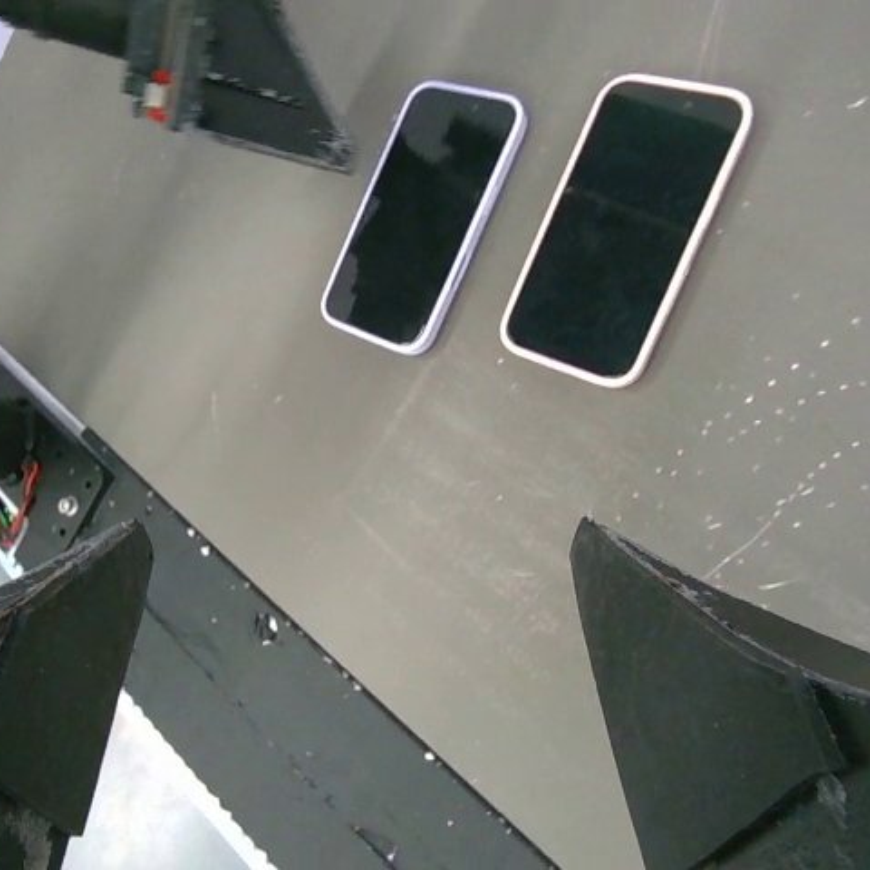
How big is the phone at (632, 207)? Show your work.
Real size: about 15.2 cm
Endpoints: (561, 369), (687, 82)
Apparent size = sqrt((687 - 561)^2 + (369 - 82)^2) = 313 px
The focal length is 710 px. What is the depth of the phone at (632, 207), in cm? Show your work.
Depth = focal length * real size / apparent size = 710 * 15.2 / 313 = 34.5 cm
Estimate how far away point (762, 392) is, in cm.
32.4
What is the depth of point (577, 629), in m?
0.35
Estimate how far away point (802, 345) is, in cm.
31.9
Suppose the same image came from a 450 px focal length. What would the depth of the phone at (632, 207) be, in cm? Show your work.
Depth = focal length * real size / apparent size = 450 * 15.2 / 313 = 21.9 cm
